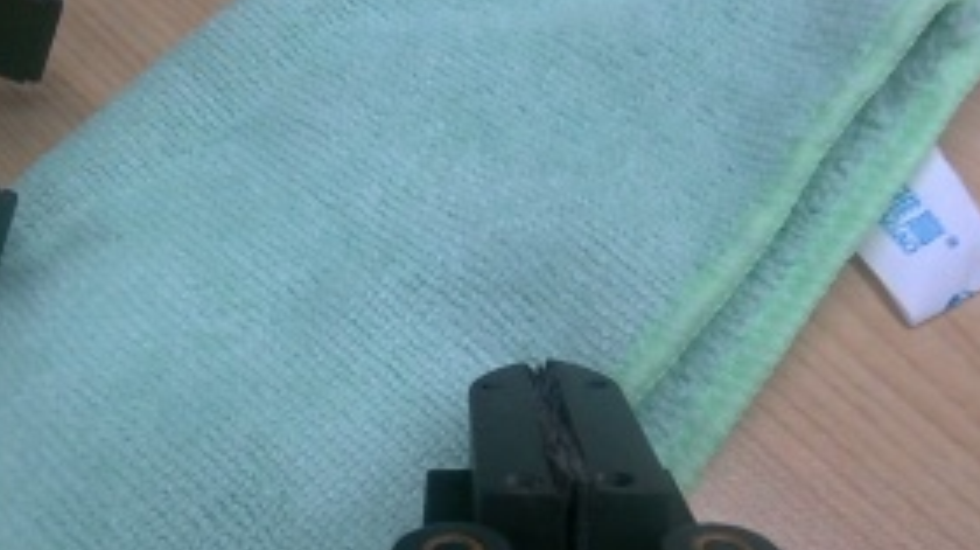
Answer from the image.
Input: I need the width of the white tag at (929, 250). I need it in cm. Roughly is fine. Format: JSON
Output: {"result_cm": 2}
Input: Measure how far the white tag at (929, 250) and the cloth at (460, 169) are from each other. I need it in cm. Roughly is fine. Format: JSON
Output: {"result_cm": 8}
